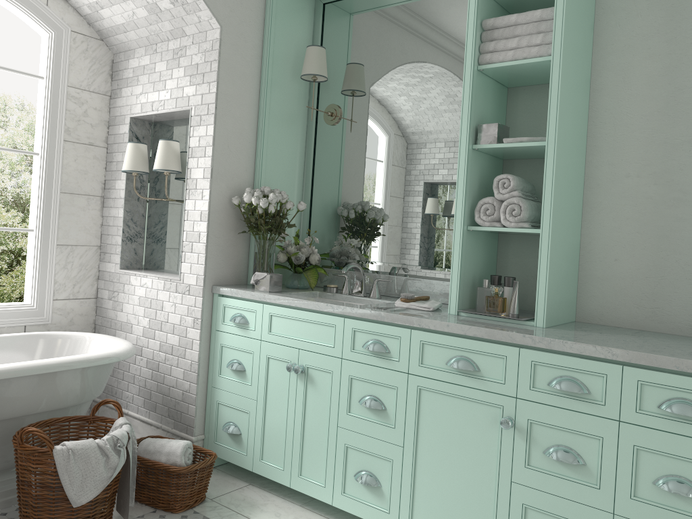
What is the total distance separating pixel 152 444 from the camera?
3215 millimetres

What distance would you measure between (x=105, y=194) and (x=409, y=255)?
7.63ft

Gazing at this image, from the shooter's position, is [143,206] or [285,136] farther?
[143,206]

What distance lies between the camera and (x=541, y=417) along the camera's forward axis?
8.03ft

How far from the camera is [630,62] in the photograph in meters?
2.98

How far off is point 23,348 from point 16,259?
586 cm

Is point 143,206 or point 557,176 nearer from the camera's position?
point 557,176

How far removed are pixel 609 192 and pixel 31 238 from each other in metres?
3.66

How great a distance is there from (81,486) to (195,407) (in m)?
1.07

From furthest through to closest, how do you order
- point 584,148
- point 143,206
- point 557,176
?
point 143,206
point 584,148
point 557,176

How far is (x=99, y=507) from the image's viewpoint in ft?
9.16

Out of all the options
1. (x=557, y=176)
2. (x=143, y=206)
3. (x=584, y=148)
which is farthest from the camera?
(x=143, y=206)

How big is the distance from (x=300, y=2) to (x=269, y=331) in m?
2.29

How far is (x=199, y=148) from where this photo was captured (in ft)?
12.4

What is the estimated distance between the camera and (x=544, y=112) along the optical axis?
3.23 metres

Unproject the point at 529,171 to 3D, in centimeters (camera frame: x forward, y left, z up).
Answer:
(327, -100, 34)

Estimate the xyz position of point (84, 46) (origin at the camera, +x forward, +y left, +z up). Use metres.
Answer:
(4.27, 1.87, 1.34)

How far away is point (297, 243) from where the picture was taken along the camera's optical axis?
3.90 m

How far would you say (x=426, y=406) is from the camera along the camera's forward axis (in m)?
2.78

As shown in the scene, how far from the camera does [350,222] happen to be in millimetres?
4011

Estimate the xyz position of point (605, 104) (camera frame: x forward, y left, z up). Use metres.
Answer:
(3.04, -1.32, 0.66)

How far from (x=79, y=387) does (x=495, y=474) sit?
7.33ft

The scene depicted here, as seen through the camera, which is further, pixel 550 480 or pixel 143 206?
pixel 143 206
